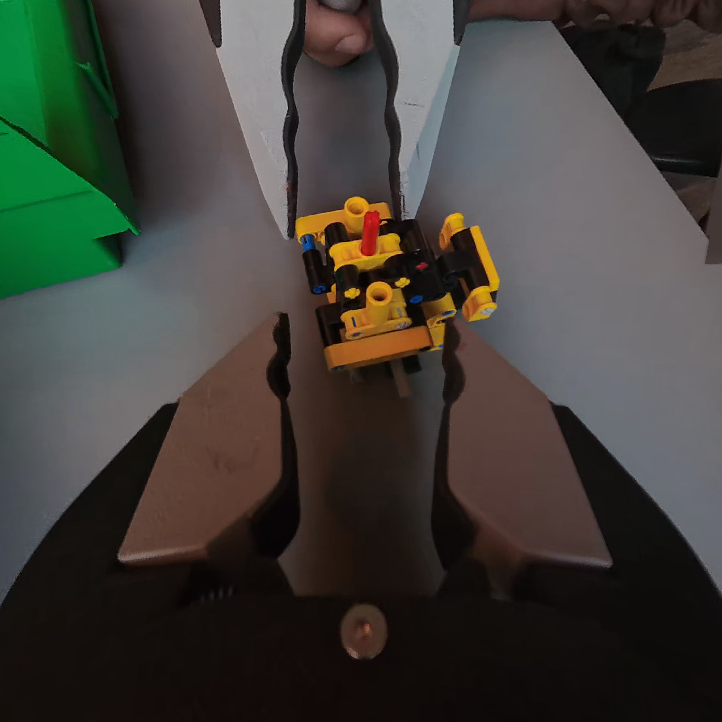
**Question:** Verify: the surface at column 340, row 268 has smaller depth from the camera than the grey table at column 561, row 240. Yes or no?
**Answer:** Yes

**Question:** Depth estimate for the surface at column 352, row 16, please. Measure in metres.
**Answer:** The depth of the surface at column 352, row 16 is 0.17 m.

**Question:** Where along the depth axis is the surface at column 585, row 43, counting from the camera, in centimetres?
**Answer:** Seen from the camera, the surface at column 585, row 43 lies at a depth of 68 cm.

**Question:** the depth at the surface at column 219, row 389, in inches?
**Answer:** Looking through the camera, the surface at column 219, row 389 is about 4 in away.

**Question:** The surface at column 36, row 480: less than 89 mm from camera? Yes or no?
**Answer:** No

